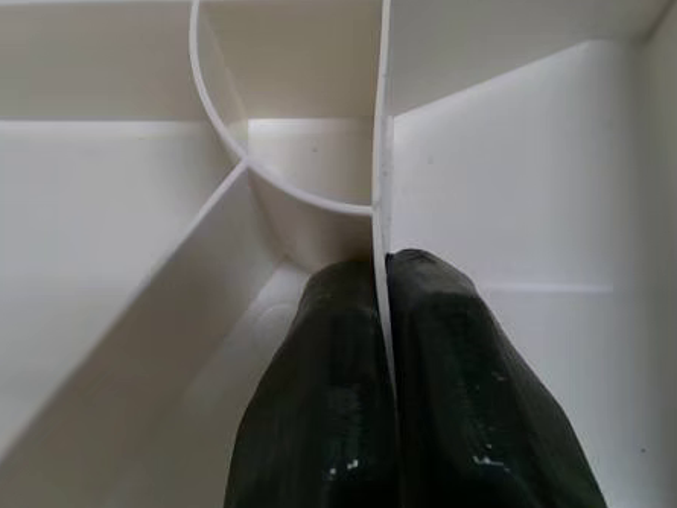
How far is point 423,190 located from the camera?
0.118 meters

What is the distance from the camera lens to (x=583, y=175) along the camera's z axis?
0.114m

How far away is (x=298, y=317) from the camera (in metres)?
0.077

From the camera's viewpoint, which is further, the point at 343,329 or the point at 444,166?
the point at 444,166

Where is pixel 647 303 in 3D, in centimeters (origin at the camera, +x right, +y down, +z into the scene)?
(5.0, 0.8, 10.2)

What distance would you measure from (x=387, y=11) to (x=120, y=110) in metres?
0.063

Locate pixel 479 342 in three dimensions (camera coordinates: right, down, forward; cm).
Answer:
(1.5, 0.9, 6.5)

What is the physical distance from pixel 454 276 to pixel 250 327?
0.044 metres

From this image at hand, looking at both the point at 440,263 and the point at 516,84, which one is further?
the point at 516,84

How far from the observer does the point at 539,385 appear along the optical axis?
6.8cm

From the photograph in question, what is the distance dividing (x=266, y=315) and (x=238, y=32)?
0.050 meters

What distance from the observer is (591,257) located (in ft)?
0.351

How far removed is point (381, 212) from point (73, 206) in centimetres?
7.6

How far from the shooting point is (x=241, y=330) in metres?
0.110

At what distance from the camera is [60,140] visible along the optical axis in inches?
5.40

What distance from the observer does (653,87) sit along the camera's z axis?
0.116 meters

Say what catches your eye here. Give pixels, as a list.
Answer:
- thin rib (385, 198)
